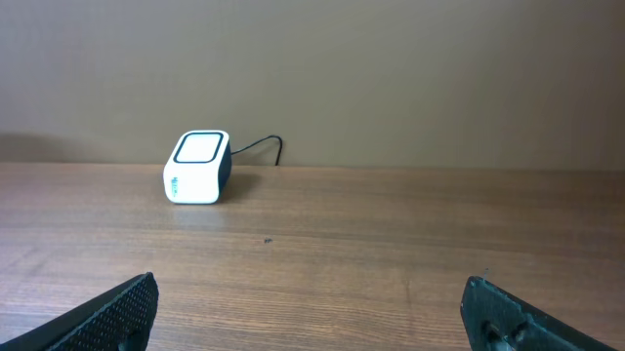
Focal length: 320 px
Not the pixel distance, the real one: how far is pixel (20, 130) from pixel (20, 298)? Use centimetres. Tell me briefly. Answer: The 3D distance between pixel (20, 130) and pixel (20, 298) comes to 51.8 centimetres.
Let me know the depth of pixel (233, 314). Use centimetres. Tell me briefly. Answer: The range from the camera to pixel (233, 314) is 31.3 centimetres.
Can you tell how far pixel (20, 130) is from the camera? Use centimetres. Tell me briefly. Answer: Pixel (20, 130) has a depth from the camera of 68.0 centimetres.
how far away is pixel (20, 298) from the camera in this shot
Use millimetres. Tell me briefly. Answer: Pixel (20, 298) sits 339 millimetres from the camera.
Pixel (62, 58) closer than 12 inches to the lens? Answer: no
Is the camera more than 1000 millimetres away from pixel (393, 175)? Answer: no
